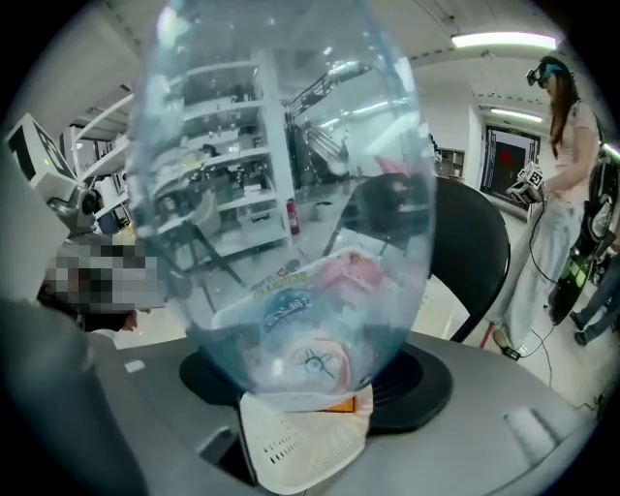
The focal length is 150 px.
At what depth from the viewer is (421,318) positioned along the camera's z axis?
22.7 centimetres

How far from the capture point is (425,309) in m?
0.222
